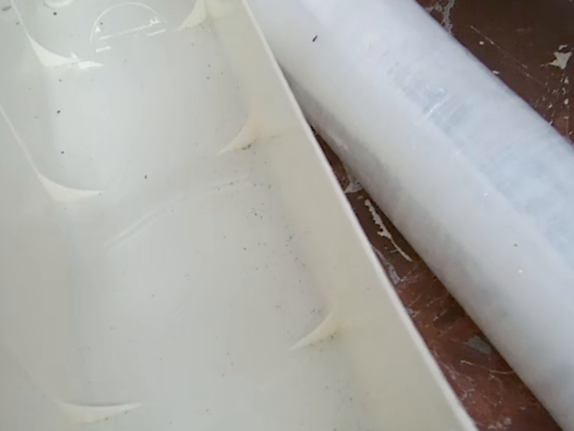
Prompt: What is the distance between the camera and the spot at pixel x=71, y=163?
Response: 9.0 in

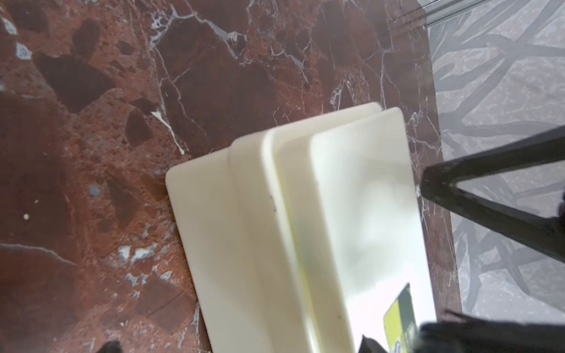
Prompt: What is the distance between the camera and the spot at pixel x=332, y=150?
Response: 4.0 in

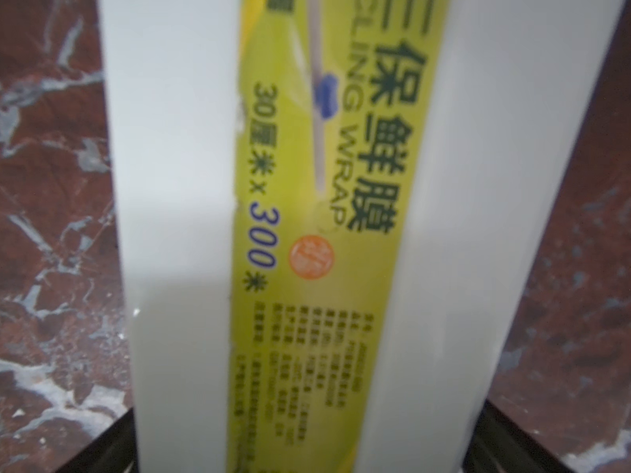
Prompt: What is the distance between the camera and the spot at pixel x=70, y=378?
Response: 3.7 in

